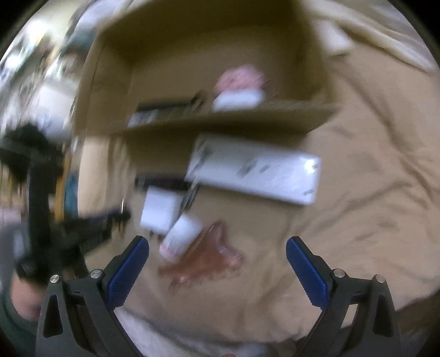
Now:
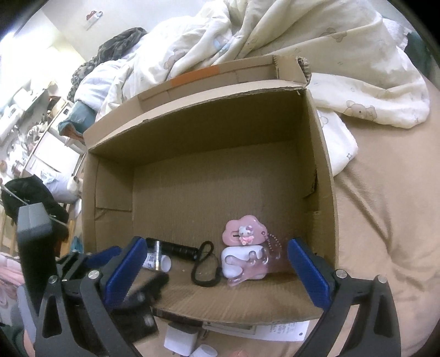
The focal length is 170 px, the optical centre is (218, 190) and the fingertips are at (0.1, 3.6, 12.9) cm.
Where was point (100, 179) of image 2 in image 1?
[102, 60]
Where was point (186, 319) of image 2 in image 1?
[171, 182]
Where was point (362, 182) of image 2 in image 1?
[356, 70]
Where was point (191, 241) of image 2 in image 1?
[183, 98]
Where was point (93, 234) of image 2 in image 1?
[86, 103]
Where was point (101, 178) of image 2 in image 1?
[103, 60]
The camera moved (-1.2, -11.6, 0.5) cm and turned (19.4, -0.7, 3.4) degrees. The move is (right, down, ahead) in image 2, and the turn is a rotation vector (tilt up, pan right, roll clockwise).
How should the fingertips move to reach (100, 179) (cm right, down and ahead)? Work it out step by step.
Same point in image 1: (102, 60)
Lens distortion: too large to triangulate
Estimated depth ≈ 21.3 cm
Right of the camera ≈ -18.0 cm
Down from the camera ≈ -1.7 cm
From the fingertips = (right, down, depth) − fingertips = (-18.0, -1.7, 21.3) − (0.1, 3.6, 12.9) = (-18.1, -5.3, 8.4) cm
Between the fingers? no
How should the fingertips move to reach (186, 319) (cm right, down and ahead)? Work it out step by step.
Same point in image 1: (171, 182)
Lens distortion: too large to triangulate
Estimated depth ≈ 18.1 cm
Right of the camera ≈ -4.5 cm
Down from the camera ≈ 17.9 cm
From the fingertips = (right, down, depth) − fingertips = (-4.5, 17.9, 18.1) − (0.1, 3.6, 12.9) = (-4.6, 14.3, 5.2) cm
Between the fingers? no
